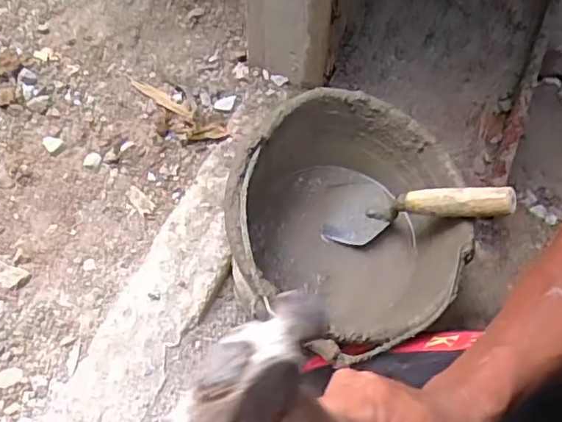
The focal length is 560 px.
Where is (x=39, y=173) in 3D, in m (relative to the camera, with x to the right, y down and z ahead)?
(-0.366, -0.056, 0.840)

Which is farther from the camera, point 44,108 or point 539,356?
point 44,108

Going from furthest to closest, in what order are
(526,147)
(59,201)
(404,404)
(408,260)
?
1. (526,147)
2. (59,201)
3. (408,260)
4. (404,404)

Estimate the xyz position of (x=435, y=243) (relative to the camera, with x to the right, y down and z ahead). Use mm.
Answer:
(175, 37, 650)

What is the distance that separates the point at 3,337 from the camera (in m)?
0.702

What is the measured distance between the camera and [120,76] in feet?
3.089

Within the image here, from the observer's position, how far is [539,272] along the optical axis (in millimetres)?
424

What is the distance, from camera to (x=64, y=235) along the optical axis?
79.3 centimetres

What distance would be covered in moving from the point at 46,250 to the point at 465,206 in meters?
0.555

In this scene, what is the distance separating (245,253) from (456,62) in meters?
0.575

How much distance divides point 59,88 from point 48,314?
0.393 meters

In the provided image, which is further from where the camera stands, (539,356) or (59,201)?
(59,201)

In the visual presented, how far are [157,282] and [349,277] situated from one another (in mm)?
247

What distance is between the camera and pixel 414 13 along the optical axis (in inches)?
37.41

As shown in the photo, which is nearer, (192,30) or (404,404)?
(404,404)

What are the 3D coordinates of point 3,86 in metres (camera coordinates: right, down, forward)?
(-0.462, -0.207, 0.920)

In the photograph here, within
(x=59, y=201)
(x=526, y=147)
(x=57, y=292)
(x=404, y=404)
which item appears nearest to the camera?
(x=404, y=404)

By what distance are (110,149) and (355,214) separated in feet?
1.328

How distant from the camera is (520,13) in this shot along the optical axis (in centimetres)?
98.9

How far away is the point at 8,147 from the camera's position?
85.6 cm

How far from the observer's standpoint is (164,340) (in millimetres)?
689

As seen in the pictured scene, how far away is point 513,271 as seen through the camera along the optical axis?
839 mm

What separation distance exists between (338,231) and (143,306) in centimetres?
26.3
